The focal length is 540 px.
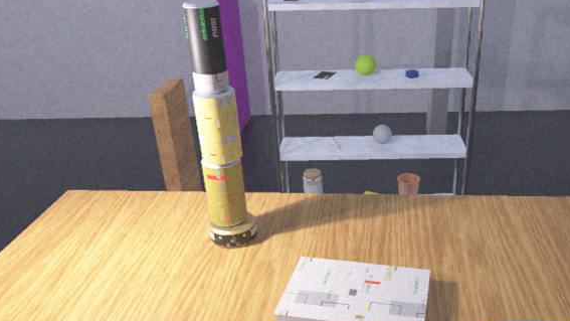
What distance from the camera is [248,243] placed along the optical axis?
989mm

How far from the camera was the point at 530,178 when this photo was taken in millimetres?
2637

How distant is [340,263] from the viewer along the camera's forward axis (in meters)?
0.869

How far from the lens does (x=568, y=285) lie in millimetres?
803

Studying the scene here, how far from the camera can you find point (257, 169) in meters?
2.954
